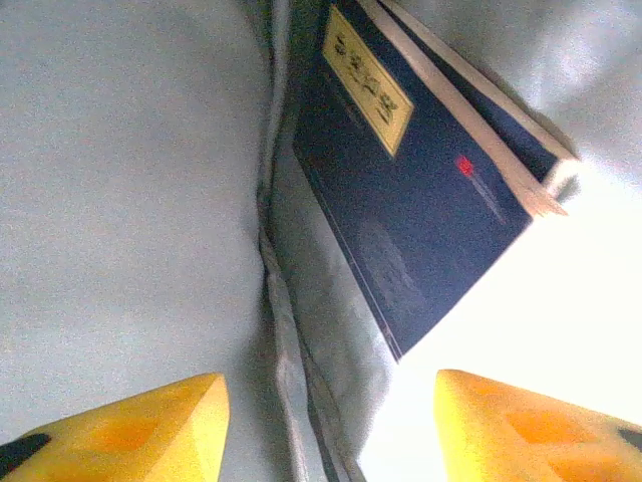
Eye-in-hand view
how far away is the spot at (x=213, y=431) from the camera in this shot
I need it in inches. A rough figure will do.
About 3 inches.
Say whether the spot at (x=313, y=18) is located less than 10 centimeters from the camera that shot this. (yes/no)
No
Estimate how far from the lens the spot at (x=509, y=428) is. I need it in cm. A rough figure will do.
About 6 centimeters from the camera.
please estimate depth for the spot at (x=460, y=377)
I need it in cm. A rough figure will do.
Approximately 8 centimeters.
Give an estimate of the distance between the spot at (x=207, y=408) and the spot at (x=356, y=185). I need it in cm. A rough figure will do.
Roughly 16 centimeters in a straight line.
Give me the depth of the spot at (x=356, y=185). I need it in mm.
Close to 223 millimeters.
